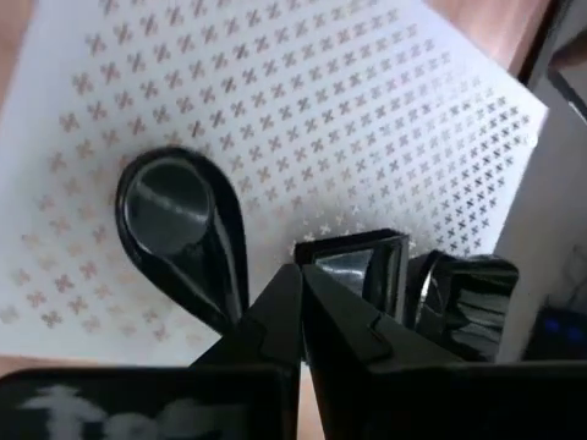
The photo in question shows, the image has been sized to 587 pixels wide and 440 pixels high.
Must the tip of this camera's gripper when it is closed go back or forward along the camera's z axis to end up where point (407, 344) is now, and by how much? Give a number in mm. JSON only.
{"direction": "back", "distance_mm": 44}

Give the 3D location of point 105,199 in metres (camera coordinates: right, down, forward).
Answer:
(-0.078, -0.008, 0.162)

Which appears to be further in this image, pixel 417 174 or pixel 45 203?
pixel 417 174

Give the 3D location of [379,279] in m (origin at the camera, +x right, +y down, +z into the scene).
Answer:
(0.045, 0.031, 0.215)

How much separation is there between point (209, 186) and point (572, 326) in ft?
9.09

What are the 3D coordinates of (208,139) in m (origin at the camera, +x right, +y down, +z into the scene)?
(-0.039, -0.036, 0.179)

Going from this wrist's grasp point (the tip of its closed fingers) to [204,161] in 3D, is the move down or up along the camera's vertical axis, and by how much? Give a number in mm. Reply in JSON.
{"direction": "up", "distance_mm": 43}

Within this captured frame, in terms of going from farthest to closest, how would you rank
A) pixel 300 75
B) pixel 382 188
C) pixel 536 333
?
pixel 536 333
pixel 382 188
pixel 300 75

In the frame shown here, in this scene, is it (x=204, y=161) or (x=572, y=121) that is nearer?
(x=204, y=161)

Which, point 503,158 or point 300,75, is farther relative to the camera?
point 503,158

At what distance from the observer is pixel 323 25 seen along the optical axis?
196 mm

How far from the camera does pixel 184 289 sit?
0.17 metres

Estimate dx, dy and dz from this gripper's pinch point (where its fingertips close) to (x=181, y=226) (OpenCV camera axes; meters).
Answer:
(-0.051, -0.015, 0.055)

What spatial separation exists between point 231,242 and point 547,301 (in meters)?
2.72

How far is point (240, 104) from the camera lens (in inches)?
7.22

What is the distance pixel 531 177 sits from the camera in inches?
80.27

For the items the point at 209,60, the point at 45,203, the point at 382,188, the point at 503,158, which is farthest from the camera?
the point at 503,158

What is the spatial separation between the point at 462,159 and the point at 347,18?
12.6cm

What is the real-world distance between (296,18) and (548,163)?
7.572ft

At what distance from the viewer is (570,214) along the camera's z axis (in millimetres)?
2312

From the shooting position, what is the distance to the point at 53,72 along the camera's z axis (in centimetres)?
14.3

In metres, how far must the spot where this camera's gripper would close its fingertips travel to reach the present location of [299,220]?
0.11

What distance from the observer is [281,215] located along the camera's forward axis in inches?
8.20

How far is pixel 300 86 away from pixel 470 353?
197mm

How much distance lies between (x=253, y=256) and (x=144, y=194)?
0.222 ft

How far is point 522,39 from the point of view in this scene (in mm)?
509

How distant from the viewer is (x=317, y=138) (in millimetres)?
209
